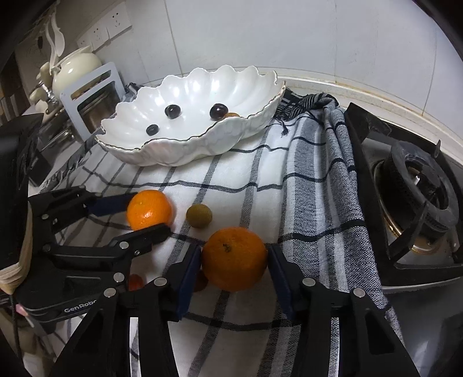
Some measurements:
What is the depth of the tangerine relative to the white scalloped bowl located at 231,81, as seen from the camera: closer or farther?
Closer
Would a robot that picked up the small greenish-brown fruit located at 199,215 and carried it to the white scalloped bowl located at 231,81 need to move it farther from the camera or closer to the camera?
Farther
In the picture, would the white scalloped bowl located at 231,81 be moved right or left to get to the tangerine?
Left
